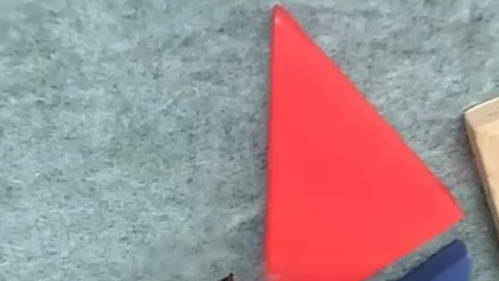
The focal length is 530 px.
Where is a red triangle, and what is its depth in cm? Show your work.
Position in the image: (353, 200)
Edge pixels: (268, 173), (435, 178)
Span in the image = √((435 − 268)² + (178 − 173)²) = 167 px
Real span ≈ 4.0 cm
Distance from the camera = focal length × real span / span in the image = 530 × 4.0 / 167 = 12.7 cm
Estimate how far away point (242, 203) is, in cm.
13.9
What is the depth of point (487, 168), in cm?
12.4
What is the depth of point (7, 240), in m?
0.145
